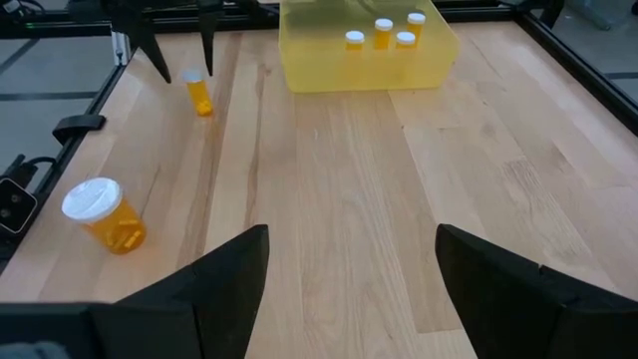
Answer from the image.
The scene depth at the point at column 527, row 117 is 44.3 cm.
The estimated distance from the point at column 535, row 216 to the point at column 567, row 278 is 31.9 cm.
The depth of the point at column 567, row 278 is 6.7 cm.
Relative to the camera, the point at column 535, row 216 sits at a depth of 33.5 cm.
